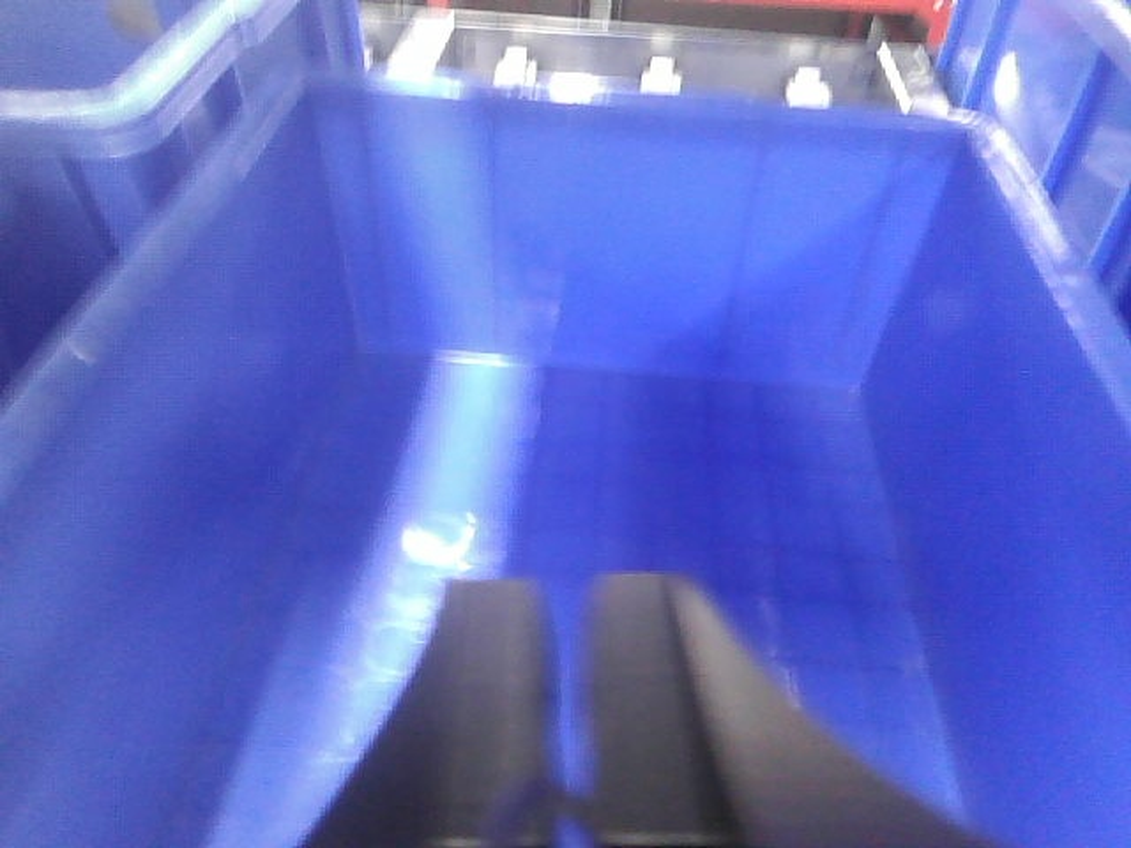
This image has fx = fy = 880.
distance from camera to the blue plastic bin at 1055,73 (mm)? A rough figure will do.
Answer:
586
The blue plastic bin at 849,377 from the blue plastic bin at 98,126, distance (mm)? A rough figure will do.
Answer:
404
